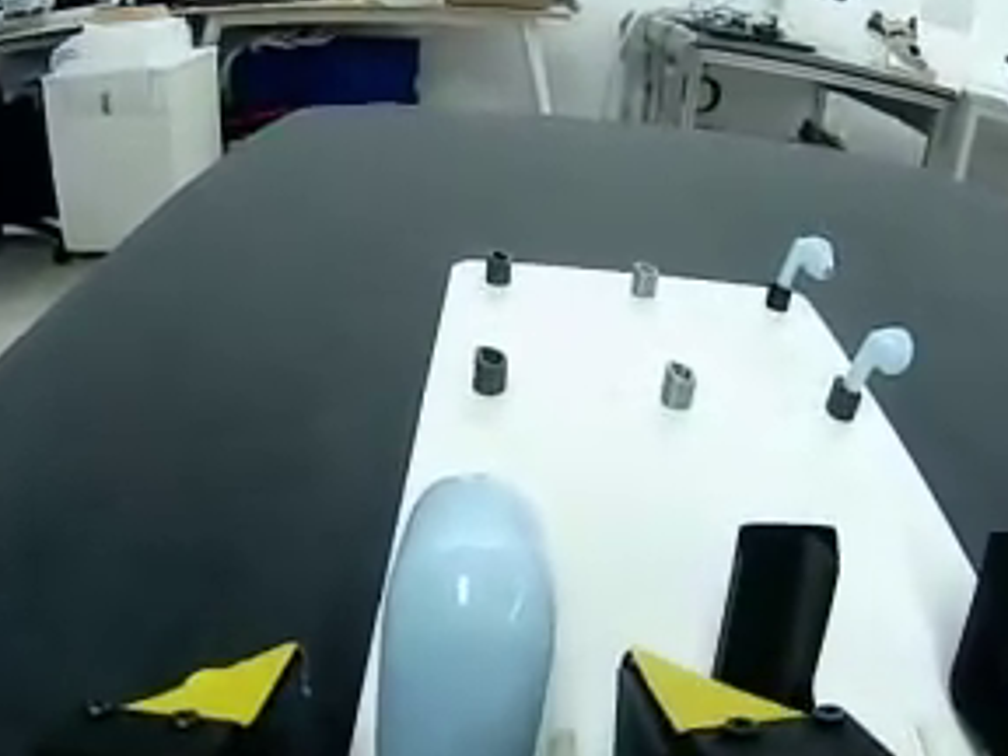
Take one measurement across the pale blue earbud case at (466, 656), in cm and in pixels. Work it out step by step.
True span ≈ 2.2 cm
Opposite edges: (379, 656), (554, 656)
Span in the image = 554 - 379 = 175 px
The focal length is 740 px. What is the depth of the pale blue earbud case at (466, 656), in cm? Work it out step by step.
Depth = focal length × true span / span in the image = 740 × 2.2 / 175 = 9.3 cm
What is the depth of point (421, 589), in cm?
8.9
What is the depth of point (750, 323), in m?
0.282
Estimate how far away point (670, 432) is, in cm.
21.8
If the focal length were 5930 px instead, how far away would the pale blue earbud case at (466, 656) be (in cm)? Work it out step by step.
Depth = focal length × true span / span in the image = 5930 × 2.2 / 175 = 74.5 cm
